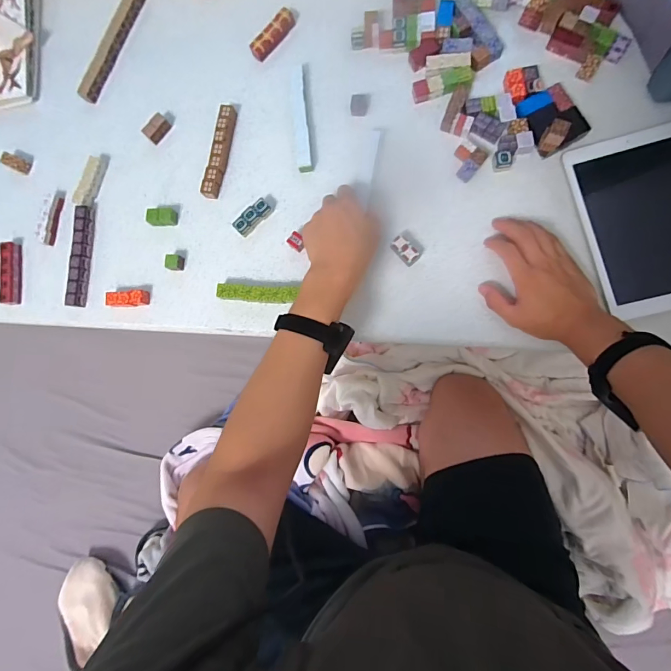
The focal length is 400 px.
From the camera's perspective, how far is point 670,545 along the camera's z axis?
64.7 centimetres

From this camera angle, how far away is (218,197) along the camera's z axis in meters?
0.639

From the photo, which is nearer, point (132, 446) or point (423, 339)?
point (423, 339)

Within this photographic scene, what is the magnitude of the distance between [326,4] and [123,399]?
0.959 metres

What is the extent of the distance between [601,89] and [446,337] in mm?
409

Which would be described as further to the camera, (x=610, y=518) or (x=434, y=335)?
(x=610, y=518)

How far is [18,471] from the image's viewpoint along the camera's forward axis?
1.029 meters

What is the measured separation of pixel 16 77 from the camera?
0.702 metres

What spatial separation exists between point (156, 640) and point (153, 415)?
0.829 m

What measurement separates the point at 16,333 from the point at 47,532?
530 millimetres

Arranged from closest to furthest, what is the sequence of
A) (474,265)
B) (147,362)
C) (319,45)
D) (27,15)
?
(474,265)
(319,45)
(27,15)
(147,362)

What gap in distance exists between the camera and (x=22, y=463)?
1031 mm

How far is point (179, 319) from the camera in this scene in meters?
0.636

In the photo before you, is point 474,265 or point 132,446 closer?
point 474,265

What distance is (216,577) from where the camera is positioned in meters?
0.285

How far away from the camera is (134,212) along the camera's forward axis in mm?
663

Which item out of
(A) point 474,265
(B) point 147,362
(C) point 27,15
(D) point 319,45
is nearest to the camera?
(A) point 474,265

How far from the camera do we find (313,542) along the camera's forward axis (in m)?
0.685

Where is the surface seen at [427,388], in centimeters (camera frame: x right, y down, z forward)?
(17.9, 10.4, 77.7)

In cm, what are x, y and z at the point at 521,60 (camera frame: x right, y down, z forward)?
(27.5, -40.6, 58.8)

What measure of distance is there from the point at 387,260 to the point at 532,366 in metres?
0.372

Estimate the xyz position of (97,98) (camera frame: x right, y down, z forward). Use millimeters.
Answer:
(-418, -416, 699)

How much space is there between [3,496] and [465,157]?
131.4cm
